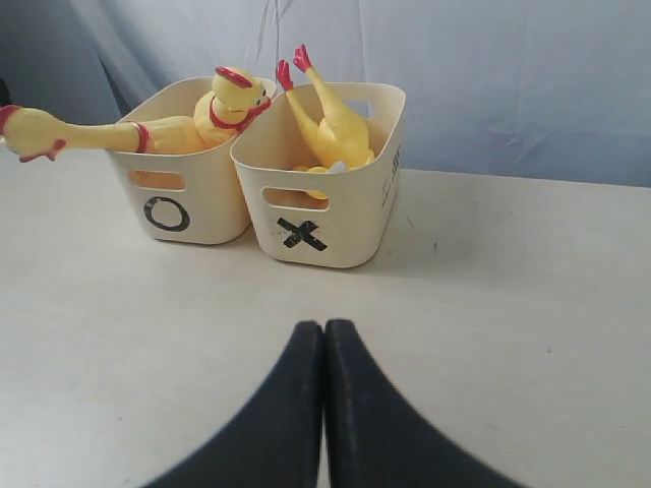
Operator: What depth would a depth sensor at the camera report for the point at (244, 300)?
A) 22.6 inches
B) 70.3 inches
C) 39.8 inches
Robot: A
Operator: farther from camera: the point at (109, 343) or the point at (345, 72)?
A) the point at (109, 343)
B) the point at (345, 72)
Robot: B
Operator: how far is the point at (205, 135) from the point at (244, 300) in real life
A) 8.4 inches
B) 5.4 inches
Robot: A
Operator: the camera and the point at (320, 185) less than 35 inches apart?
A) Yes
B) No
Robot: A
